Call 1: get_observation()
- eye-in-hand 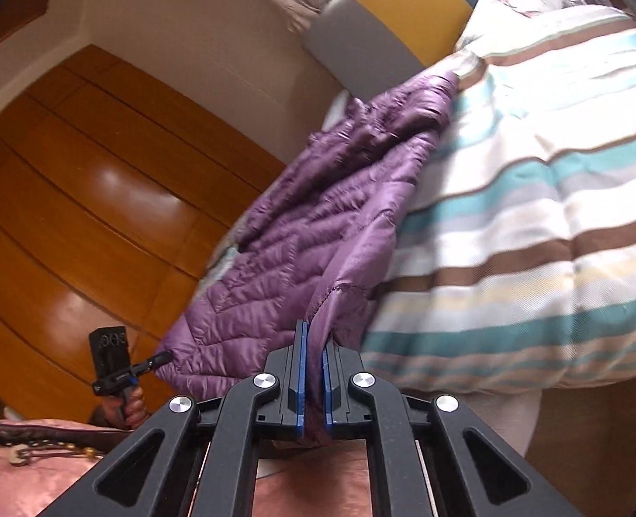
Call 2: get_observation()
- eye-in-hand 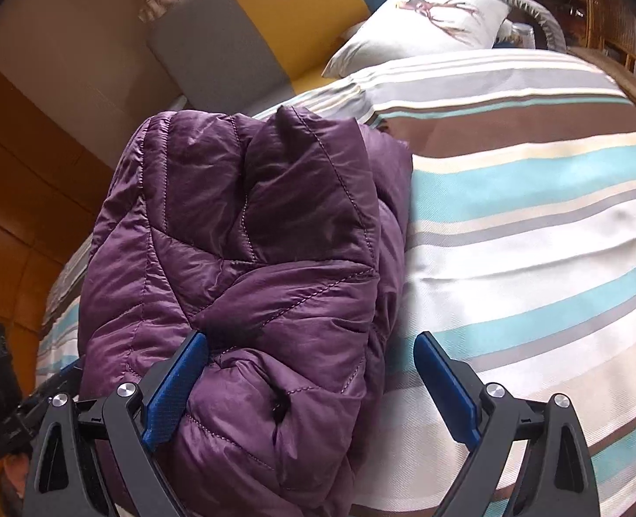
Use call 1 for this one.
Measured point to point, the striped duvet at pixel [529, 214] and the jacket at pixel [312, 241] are 8 inches apart.
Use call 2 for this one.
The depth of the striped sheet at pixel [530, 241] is 5 inches.
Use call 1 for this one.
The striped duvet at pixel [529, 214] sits 5 inches from the camera.
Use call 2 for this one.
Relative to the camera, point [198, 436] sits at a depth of 3 inches.
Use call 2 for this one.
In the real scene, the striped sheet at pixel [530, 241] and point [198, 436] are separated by 8 inches, point to point.
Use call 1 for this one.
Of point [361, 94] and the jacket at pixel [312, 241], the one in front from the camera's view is the jacket at pixel [312, 241].
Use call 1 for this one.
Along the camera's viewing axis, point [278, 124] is 67 inches out.
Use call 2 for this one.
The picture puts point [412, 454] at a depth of 4 inches.
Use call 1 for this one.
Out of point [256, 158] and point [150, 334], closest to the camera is point [150, 334].
